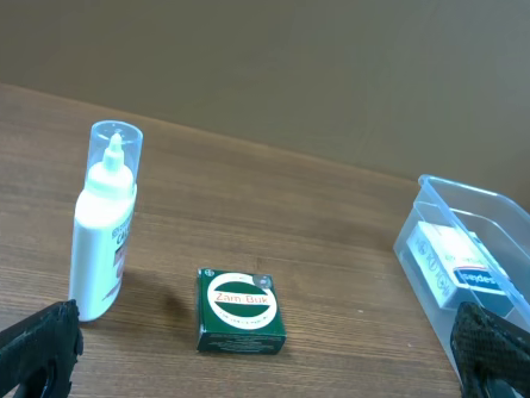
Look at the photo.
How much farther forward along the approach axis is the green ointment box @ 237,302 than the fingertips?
Something like 15 cm.
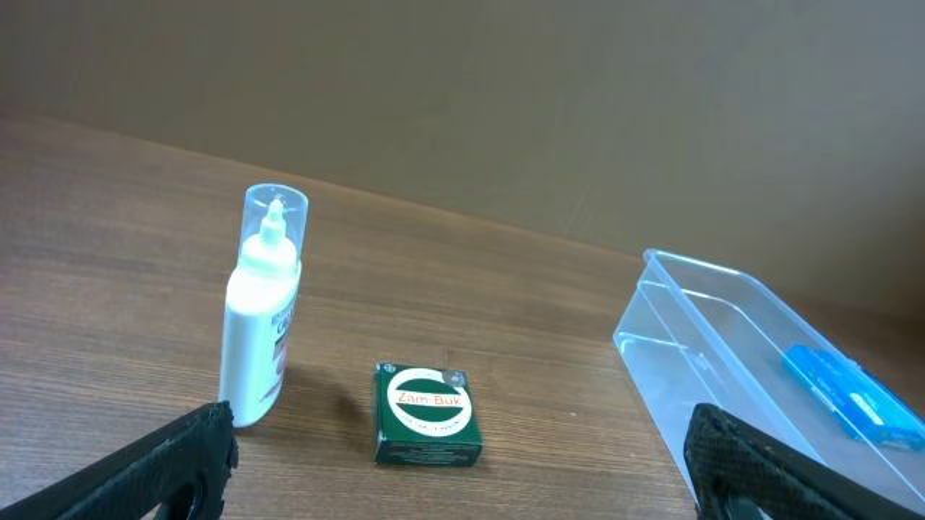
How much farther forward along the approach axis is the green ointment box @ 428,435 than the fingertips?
Something like 13 cm.
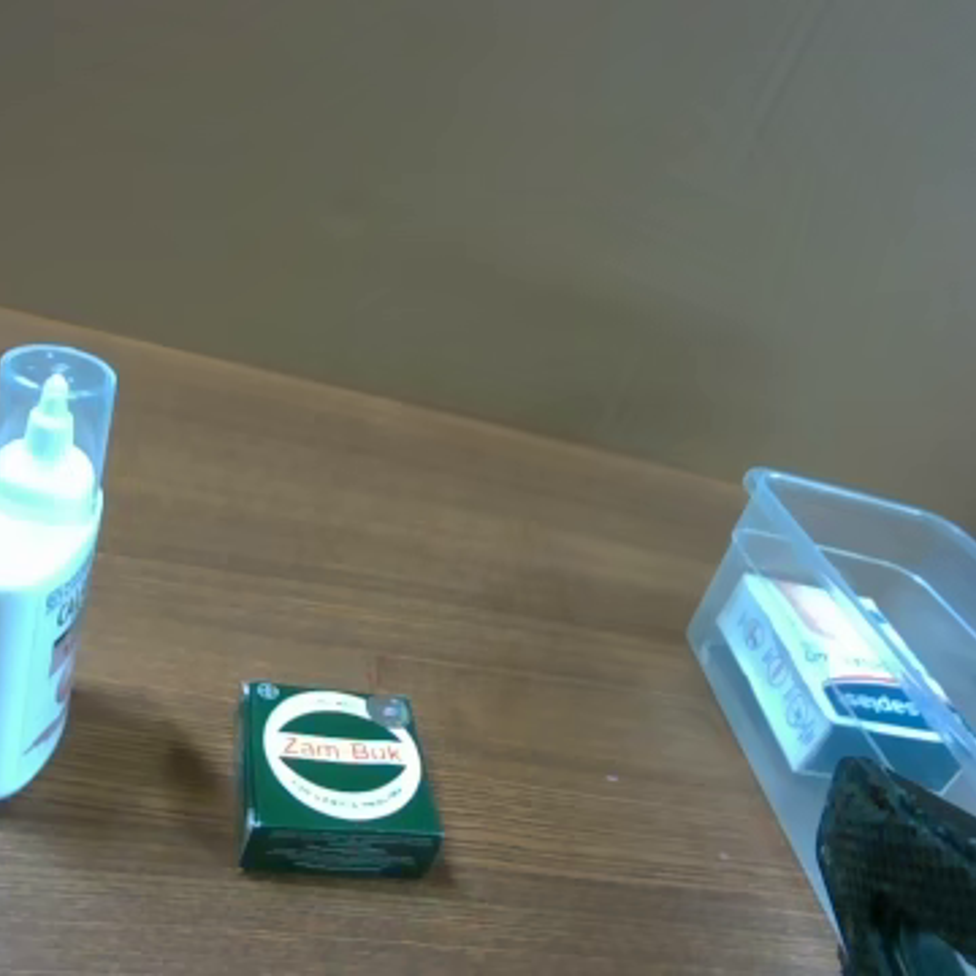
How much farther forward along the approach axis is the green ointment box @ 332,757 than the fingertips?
Something like 15 cm.
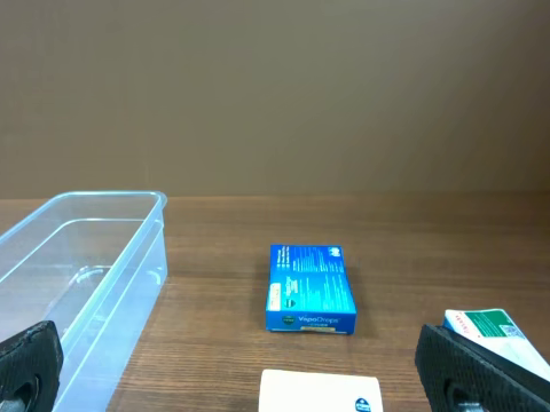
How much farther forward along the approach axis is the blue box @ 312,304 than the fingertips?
Something like 20 cm.
